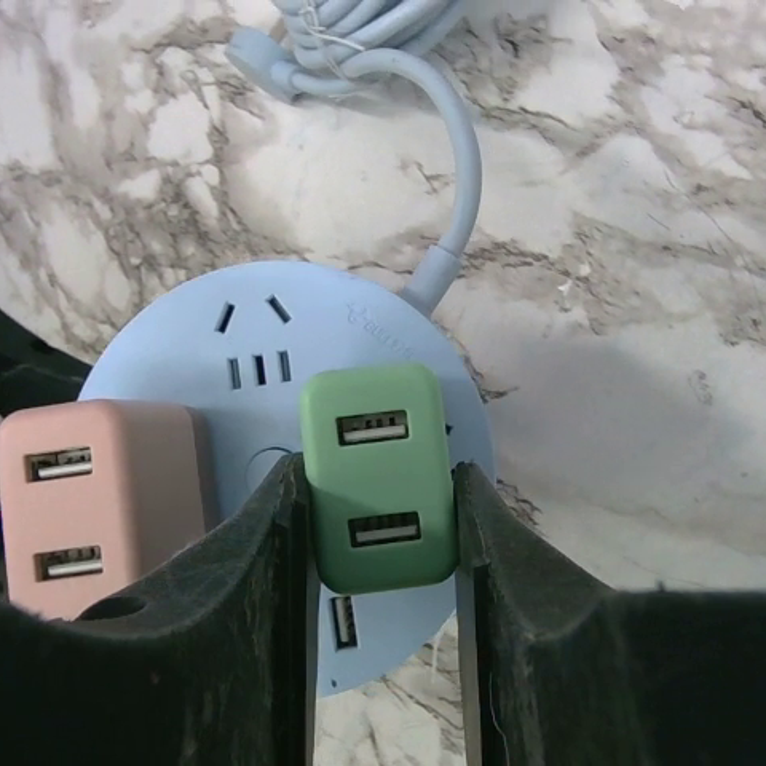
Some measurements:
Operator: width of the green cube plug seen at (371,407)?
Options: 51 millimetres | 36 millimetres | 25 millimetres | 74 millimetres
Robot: 25 millimetres
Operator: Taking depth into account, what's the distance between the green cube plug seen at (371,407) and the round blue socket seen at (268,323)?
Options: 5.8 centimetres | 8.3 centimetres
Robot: 5.8 centimetres
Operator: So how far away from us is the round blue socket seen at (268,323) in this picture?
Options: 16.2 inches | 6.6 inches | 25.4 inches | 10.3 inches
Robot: 6.6 inches
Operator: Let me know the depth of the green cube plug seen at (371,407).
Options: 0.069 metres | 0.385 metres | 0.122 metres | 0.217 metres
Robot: 0.122 metres
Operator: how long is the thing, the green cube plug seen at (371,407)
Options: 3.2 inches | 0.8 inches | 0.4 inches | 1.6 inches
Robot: 1.6 inches
